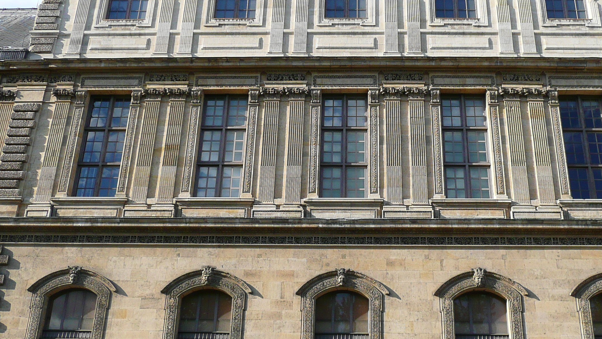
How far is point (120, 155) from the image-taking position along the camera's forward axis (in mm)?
18311

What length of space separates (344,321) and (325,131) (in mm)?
4985

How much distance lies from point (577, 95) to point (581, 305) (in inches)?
229

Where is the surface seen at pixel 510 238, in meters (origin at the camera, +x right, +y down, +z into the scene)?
(4.93, 1.62, 16.08)

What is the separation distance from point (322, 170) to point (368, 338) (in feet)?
14.3

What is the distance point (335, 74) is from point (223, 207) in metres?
4.70

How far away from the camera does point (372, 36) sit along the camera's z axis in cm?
1917

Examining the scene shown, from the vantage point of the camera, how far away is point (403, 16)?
1936 cm

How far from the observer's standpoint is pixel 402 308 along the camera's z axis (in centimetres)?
1560

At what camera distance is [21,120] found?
18.7m

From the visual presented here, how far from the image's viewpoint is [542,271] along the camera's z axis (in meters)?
15.7

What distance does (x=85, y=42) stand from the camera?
1987cm

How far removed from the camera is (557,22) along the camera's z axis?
19.1 meters

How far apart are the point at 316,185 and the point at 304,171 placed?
51 centimetres

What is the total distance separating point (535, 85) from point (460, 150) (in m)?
2.80

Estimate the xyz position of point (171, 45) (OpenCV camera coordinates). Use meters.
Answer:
(-3.62, -3.50, 19.54)

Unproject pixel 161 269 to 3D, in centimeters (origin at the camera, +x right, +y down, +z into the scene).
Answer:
(-325, 232, 1648)

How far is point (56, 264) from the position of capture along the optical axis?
16.8 meters
